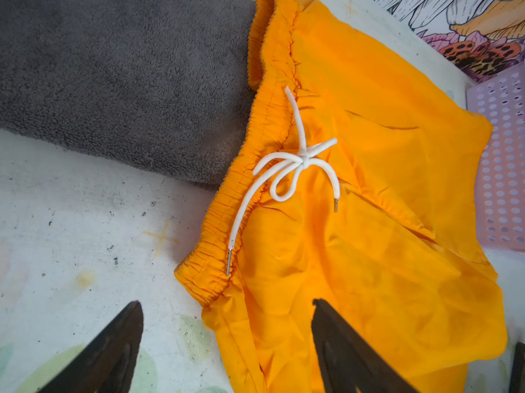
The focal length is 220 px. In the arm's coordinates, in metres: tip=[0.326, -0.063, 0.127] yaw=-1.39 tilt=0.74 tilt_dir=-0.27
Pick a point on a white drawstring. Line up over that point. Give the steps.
White drawstring: at (297, 162)
Where the gripper would land: (188, 281)
Error right in the image ≈ 0.080 m
Error up in the image ≈ 0.086 m
Image right, in the arm's axes = (cos(yaw), sin(yaw)) = (cos(-1.39), sin(-1.39)) = (0.180, -0.984)
Image up, in the arm's axes = (-sin(yaw), cos(yaw)) = (0.984, 0.180)
Move = error right × image right + error up × image up = 0.080 × (0.180, -0.984) + 0.086 × (0.984, 0.180) = (0.099, -0.063) m
Goal = tip + move = (0.326, -0.063) + (0.099, -0.063) = (0.425, -0.126) m
Length of the move = √(0.099² + (-0.063)²) = 0.117 m
Lined up before moving (within 0.02 m)? 0.117 ≥ 0.02, so no
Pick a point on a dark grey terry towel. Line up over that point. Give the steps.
Dark grey terry towel: at (119, 79)
Where the gripper would land: (188, 281)
Error right in the image ≈ -0.059 m
Error up in the image ≈ 0.147 m
Image right, in the arm's axes = (cos(yaw), sin(yaw)) = (cos(-1.39), sin(-1.39)) = (0.180, -0.984)
Image up, in the arm's axes = (-sin(yaw), cos(yaw)) = (0.984, 0.180)
Move = error right × image right + error up × image up = -0.059 × (0.180, -0.984) + 0.147 × (0.984, 0.180) = (0.134, 0.085) m
Goal = tip + move = (0.326, -0.063) + (0.134, 0.085) = (0.460, 0.022) m
Length of the move = √(0.134² + 0.085²) = 0.159 m
Lined up before moving (within 0.02 m)? 0.159 ≥ 0.02, so no
